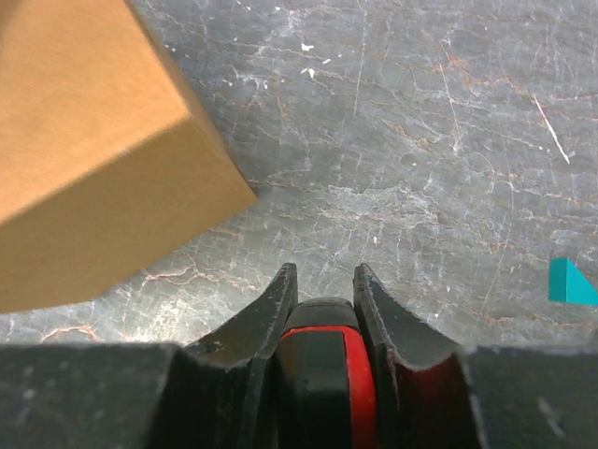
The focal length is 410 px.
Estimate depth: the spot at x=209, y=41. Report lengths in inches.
About 14.5 inches
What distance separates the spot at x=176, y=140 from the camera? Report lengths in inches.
About 6.7 inches
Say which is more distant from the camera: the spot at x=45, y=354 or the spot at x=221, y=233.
The spot at x=221, y=233
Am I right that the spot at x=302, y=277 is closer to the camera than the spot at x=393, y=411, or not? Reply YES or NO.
NO
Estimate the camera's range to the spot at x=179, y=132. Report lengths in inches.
About 6.5 inches
